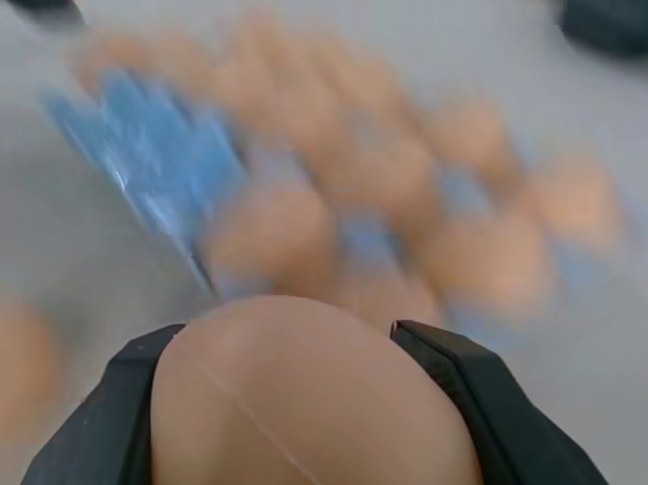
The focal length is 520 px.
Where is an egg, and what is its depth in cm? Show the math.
Location: (488, 264)
Edges: (435, 238), (557, 283)
Size in the image = √((557 - 435)² + (283 - 238)²) = 130 px
Real size ≈ 3.9 cm
Depth = focal length · real size / size in the image = 520 · 3.9 / 130 = 15.6 cm
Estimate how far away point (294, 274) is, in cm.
16.1
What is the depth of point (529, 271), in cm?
15.2
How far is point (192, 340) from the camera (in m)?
0.072
